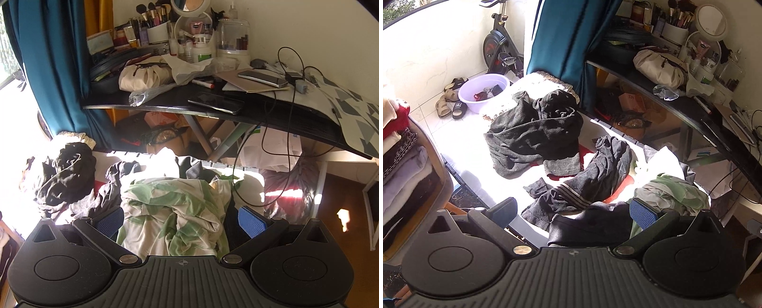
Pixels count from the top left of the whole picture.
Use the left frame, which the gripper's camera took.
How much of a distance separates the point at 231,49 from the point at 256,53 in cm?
18.7

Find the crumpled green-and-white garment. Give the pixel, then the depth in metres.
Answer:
(173, 213), 0.360 metres

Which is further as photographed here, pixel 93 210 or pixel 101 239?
pixel 93 210

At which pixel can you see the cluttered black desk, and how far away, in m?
[252, 109], 0.444 m

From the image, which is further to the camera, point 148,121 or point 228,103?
point 148,121

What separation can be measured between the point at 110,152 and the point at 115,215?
68.9cm

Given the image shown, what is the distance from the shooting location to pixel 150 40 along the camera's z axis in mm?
714

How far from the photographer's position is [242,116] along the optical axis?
43.9 cm

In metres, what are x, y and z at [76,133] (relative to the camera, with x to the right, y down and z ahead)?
(-0.494, -0.150, 0.724)

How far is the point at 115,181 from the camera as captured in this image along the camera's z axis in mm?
563

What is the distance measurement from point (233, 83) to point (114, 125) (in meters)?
0.623

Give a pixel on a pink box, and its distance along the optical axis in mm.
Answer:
(156, 117), 981 mm

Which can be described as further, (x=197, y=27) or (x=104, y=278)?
(x=197, y=27)

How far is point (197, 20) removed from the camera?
2.153 ft

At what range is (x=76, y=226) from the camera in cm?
7.5

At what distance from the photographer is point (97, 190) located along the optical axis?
592mm

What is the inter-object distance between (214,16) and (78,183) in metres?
0.915

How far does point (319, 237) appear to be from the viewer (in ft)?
0.207

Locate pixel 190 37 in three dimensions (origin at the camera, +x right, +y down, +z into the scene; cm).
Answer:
(4.8, -63.3, 71.2)

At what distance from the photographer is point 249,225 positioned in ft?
0.355
